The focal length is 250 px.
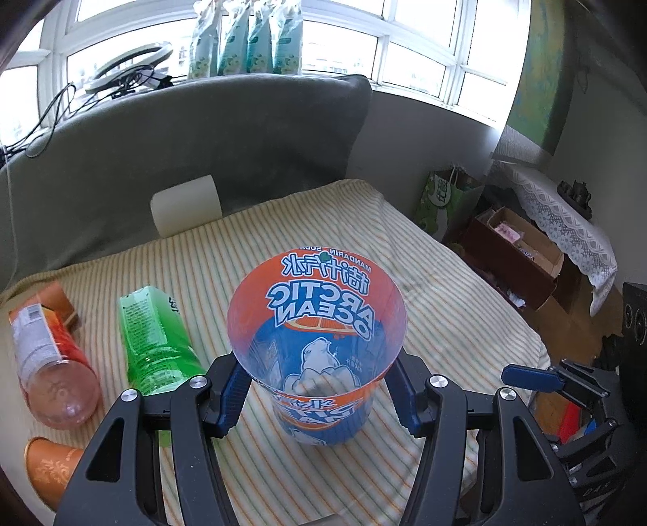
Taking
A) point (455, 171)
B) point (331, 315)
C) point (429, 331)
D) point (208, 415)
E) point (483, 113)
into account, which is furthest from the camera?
point (483, 113)

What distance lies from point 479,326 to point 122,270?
441 mm

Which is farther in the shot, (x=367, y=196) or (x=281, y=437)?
(x=367, y=196)

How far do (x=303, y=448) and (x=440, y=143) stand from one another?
72.0 centimetres

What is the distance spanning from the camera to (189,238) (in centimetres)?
29.9

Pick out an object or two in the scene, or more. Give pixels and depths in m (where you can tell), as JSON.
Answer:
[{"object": "orange-and-blue Arctic Ocean cup", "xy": [320, 348], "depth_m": 0.131}, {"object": "clear red-labelled cup", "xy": [45, 356]}, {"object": "white cup", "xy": [186, 204], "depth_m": 0.295}, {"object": "orange cup", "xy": [49, 469]}, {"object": "green bag", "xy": [445, 202], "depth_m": 0.605}, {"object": "green cup", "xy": [156, 336], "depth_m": 0.144}]

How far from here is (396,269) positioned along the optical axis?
295mm

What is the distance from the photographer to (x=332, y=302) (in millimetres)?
122

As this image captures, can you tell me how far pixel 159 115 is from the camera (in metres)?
0.235

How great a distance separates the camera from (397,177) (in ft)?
1.870

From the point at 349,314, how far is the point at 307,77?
15.26 inches

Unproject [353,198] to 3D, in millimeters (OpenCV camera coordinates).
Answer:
(55, -118, 396)

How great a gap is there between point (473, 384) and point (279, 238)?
0.924 feet

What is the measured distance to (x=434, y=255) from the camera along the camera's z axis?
1.050 ft

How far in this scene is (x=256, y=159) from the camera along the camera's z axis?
14.28 inches

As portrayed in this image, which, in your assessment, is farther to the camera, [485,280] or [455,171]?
[455,171]

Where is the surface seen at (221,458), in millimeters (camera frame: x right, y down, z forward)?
(-73, 139, 135)

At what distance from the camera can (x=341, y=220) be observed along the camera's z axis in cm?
34.7
